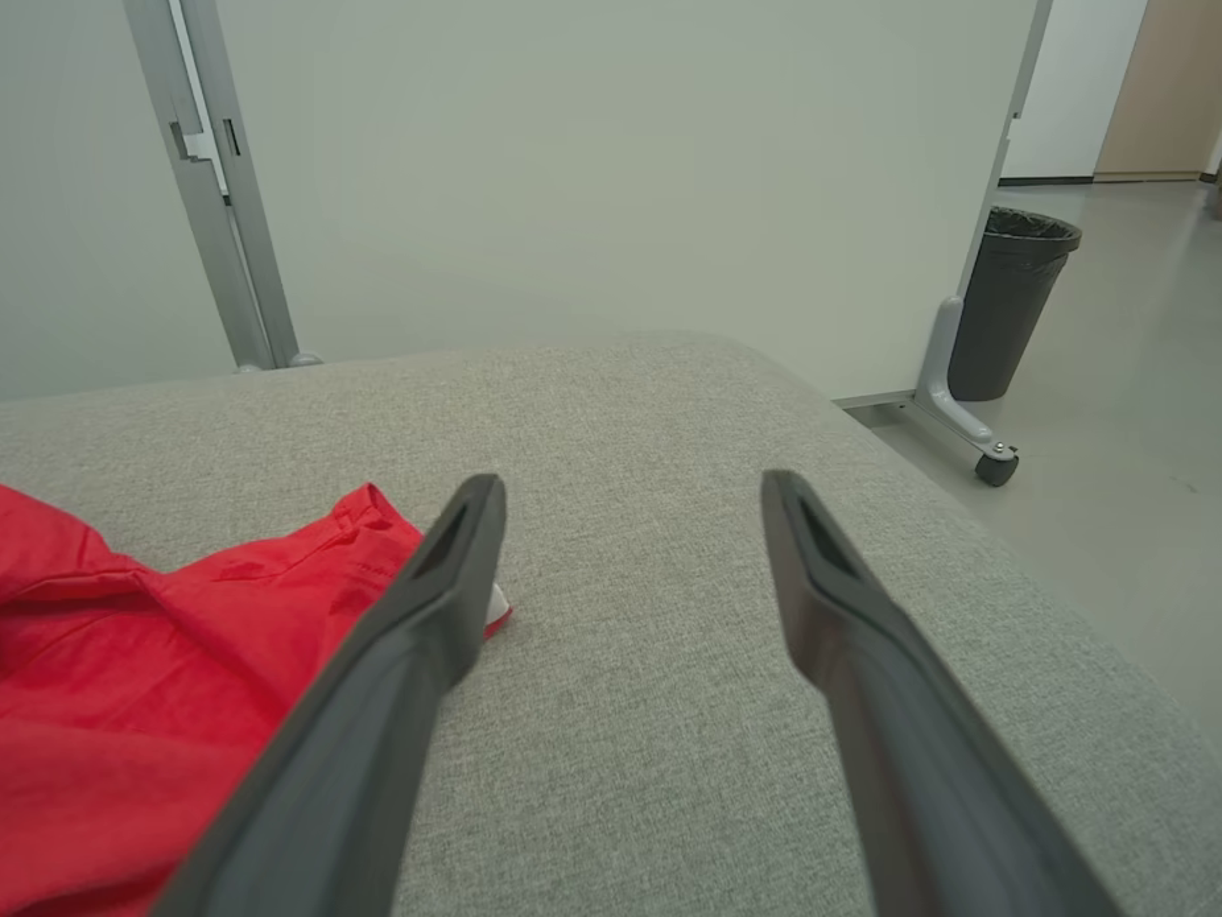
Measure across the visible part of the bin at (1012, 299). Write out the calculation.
Physical span ≈ 34.4 cm
Edges: (982, 400), (1038, 216)
Span in the image = √((1038 - 982)² + (400 - 216)²) = 192 px
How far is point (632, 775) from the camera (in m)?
0.207
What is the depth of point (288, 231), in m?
0.696
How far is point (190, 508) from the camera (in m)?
0.301
